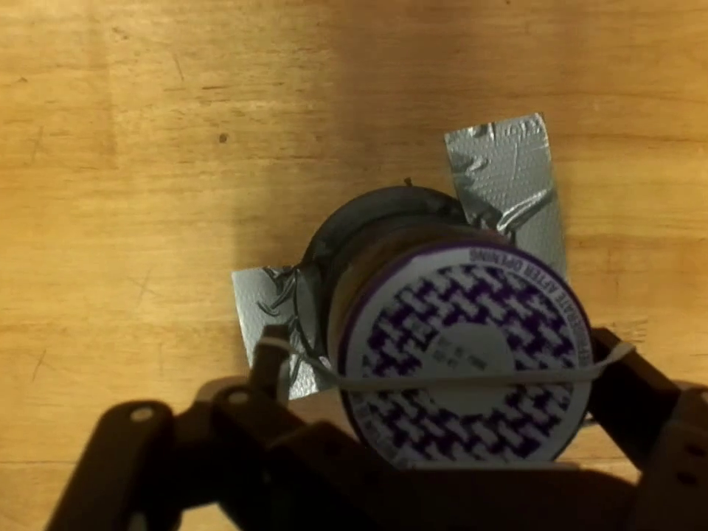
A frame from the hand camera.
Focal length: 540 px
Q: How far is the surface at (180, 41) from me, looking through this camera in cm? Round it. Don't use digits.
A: twenty-five centimetres
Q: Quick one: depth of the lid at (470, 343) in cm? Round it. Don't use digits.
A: fourteen centimetres
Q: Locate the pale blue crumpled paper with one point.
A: pale blue crumpled paper not found
